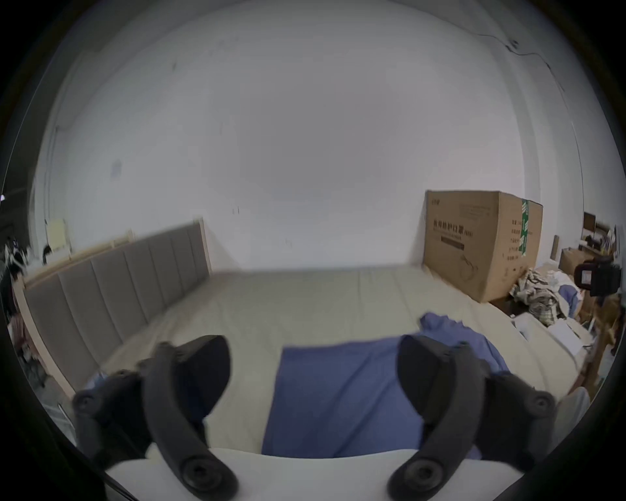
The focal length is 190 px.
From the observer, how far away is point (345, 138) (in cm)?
97.7

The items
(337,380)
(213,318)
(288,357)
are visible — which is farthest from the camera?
(213,318)

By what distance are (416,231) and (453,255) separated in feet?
1.128

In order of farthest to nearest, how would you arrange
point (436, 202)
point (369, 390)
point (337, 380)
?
1. point (436, 202)
2. point (337, 380)
3. point (369, 390)

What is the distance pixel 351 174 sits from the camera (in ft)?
3.410

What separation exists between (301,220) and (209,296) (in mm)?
686

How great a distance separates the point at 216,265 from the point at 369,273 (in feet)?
3.407

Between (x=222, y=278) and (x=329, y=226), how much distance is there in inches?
29.59

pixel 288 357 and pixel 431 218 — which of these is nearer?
pixel 288 357

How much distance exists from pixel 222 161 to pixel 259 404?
1.261 meters

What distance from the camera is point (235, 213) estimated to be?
1116mm

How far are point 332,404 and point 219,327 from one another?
1.596ft

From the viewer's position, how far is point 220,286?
38.02 inches

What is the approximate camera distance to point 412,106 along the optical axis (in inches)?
34.52

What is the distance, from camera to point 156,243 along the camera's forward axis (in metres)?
0.670

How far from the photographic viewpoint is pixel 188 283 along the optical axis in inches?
35.55

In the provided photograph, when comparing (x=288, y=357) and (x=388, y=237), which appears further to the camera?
(x=388, y=237)

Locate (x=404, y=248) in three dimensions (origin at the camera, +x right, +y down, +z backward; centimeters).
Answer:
(61.8, -1.9, -115.9)

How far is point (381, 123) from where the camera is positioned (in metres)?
0.934

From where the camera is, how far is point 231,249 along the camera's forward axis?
118.0 cm

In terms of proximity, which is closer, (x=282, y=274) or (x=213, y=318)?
(x=213, y=318)

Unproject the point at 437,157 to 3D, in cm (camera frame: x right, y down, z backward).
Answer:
(85.0, -64.2, -97.2)

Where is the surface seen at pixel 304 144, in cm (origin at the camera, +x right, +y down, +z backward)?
(-5.7, -64.5, -99.3)
